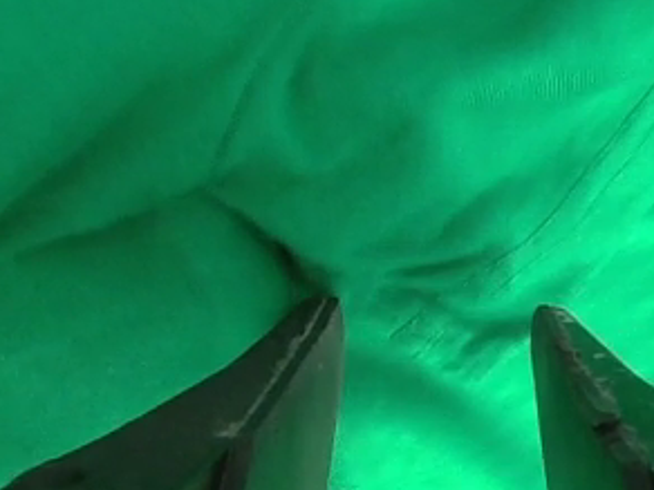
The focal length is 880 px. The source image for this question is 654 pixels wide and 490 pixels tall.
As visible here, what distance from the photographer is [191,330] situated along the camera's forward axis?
0.142 m

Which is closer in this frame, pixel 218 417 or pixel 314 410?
pixel 218 417

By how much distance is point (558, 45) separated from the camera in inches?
5.39

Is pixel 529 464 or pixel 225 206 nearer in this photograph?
pixel 225 206

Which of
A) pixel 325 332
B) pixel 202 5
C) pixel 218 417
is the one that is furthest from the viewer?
pixel 325 332

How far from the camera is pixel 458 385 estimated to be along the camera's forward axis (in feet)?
0.558

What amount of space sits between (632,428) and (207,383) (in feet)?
0.164

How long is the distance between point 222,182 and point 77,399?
1.57 inches

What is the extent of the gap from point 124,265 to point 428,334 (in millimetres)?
57

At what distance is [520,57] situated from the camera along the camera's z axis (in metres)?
0.136

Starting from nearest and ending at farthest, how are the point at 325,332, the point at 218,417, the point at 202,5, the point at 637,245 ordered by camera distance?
the point at 218,417
the point at 202,5
the point at 325,332
the point at 637,245

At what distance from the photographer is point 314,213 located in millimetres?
139

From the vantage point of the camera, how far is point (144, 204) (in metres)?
0.130

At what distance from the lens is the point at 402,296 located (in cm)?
15.4

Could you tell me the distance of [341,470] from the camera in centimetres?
16.9

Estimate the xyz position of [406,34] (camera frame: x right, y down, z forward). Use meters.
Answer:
(0.012, -0.032, 0.132)

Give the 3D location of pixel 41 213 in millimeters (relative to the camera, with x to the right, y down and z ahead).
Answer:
(-38, -4, 124)

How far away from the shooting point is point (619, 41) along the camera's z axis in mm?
140

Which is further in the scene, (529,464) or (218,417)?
(529,464)

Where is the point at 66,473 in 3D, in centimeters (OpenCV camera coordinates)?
(-2.3, 2.0, 8.1)

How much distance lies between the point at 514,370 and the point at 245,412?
90mm

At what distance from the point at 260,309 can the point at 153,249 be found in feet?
0.070

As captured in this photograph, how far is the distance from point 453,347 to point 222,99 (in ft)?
0.223
